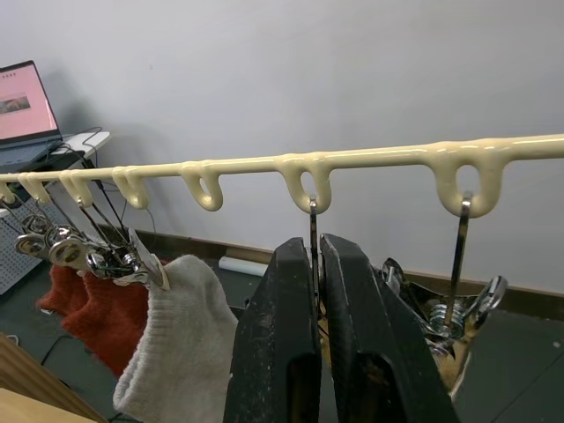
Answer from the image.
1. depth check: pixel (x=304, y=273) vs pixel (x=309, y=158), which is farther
pixel (x=309, y=158)
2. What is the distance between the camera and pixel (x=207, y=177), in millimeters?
126 mm
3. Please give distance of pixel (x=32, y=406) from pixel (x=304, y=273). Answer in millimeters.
410 mm
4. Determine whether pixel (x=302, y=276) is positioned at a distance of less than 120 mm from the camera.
yes
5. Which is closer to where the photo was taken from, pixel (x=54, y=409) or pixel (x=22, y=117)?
pixel (x=54, y=409)
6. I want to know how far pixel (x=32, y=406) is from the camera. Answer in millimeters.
343 mm
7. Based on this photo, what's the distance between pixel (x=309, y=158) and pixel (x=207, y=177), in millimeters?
40 mm
